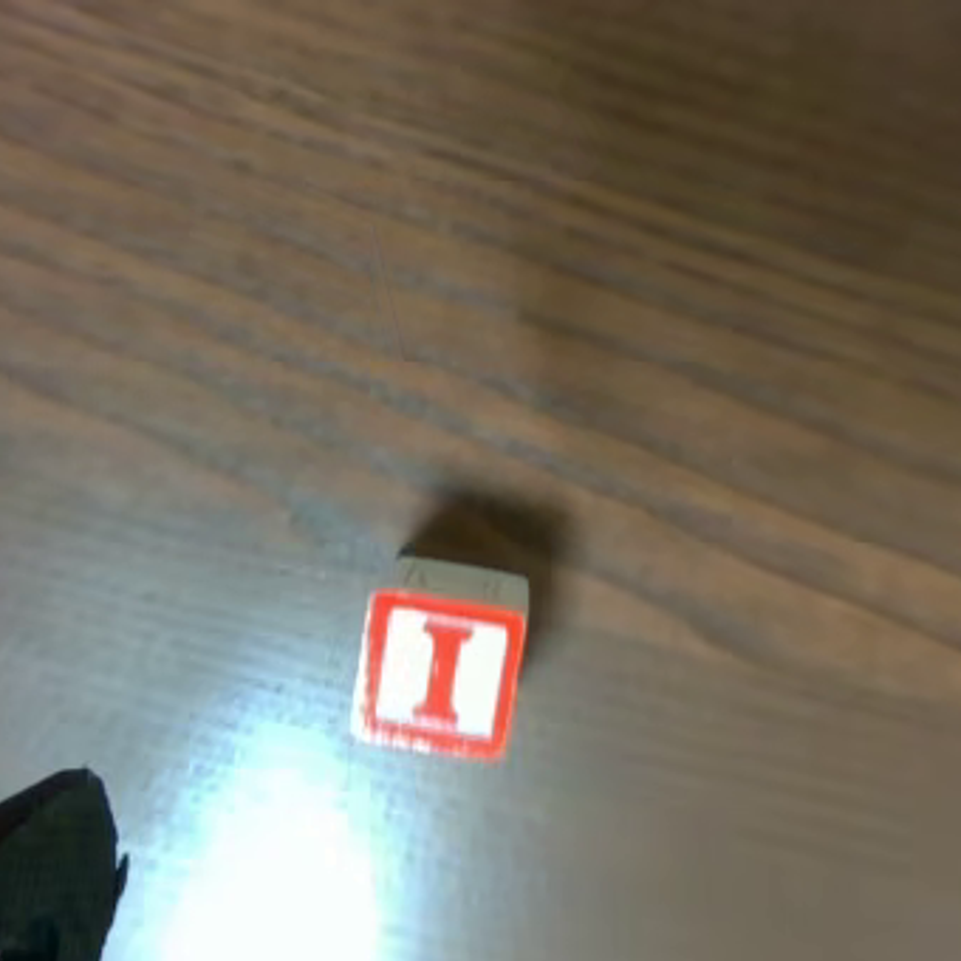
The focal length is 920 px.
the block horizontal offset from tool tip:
left: 2 centimetres
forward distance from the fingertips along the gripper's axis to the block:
8 centimetres
